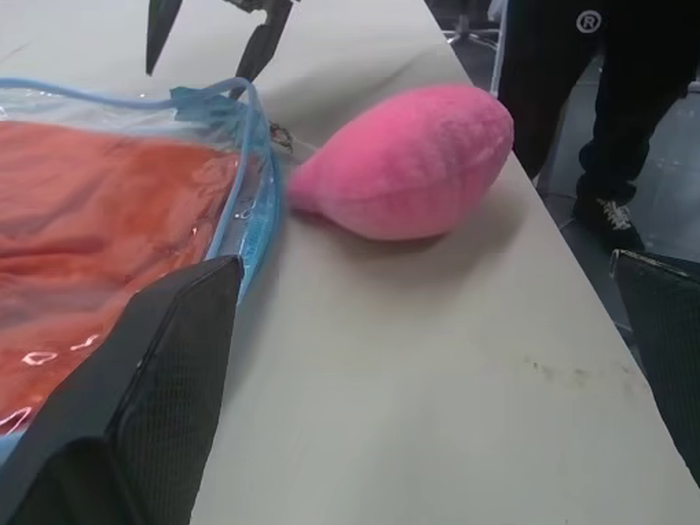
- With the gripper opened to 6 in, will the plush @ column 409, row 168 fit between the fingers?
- Yes
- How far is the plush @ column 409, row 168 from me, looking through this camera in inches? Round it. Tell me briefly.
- The z-distance from the camera to the plush @ column 409, row 168 is 8 in.
